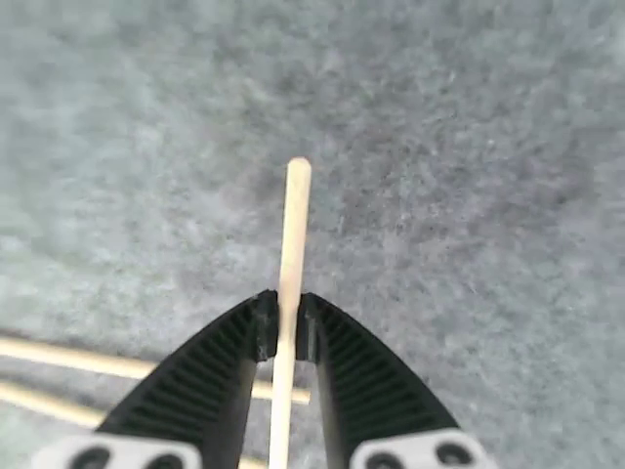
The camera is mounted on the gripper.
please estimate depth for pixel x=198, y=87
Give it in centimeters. Roughly 12.9 centimeters from the viewpoint.
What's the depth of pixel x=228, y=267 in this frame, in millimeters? The depth is 149 millimeters.
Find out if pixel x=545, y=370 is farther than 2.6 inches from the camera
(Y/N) Y
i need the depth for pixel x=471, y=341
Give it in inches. That's 5.9 inches.
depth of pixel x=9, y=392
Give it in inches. That's 6.7 inches.
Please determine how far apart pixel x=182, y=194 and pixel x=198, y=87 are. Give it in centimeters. Around 3.4 centimeters.
